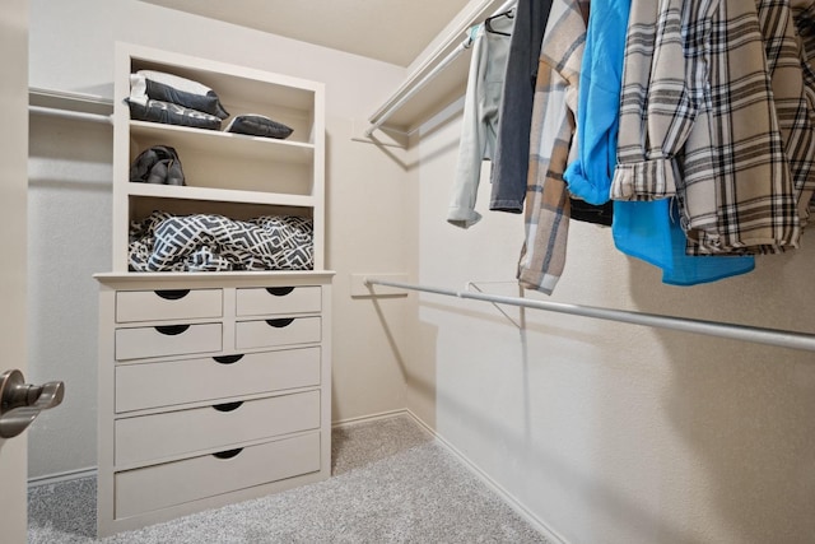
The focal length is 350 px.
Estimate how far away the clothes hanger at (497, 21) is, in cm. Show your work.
Opposite edges: (483, 23), (513, 23)
True size ≈ 8.2 cm
Size in the image = 513 - 483 = 30 px
Distance = focal length × true size / size in the image = 350 × 8.2 / 30 = 95.7 cm
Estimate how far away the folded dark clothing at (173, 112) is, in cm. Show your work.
Opposite edges: (128, 108), (222, 121)
True size ≈ 37.5 cm
Size in the image = √((222 - 128)² + (121 - 108)²) = 95 px
Distance = focal length × true size / size in the image = 350 × 37.5 / 95 = 138.2 cm
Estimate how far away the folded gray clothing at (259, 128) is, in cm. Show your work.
Opposite edges: (230, 122), (293, 131)
True size ≈ 28.0 cm
Size in the image = √((293 - 230)² + (131 - 122)²) = 64 px
Distance = focal length × true size / size in the image = 350 × 28.0 / 64 = 153.1 cm
